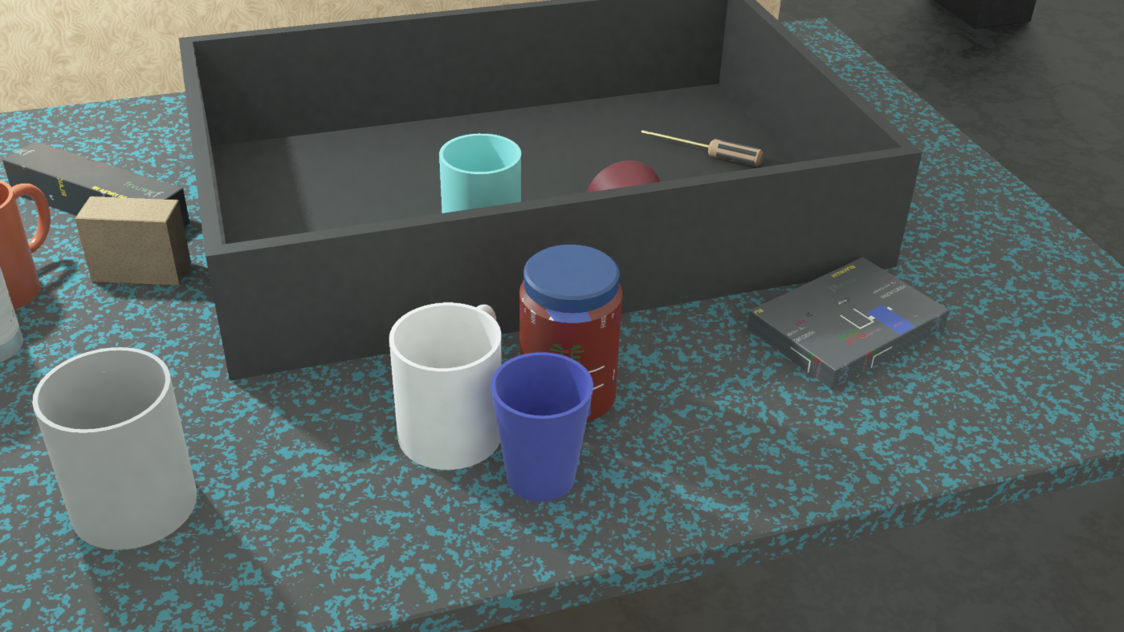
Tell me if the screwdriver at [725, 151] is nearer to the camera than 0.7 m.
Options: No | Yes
No
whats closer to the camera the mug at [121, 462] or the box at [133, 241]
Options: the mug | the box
the mug
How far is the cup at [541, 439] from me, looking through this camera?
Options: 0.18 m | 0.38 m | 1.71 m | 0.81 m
0.81 m
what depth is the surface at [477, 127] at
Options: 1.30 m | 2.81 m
1.30 m
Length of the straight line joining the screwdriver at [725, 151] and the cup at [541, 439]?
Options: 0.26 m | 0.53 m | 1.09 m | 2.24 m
0.53 m
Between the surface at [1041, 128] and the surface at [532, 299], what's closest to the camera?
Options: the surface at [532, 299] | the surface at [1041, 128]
the surface at [532, 299]
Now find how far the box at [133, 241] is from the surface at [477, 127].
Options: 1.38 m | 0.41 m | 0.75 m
0.41 m
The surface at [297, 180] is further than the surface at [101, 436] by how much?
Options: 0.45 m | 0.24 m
0.45 m
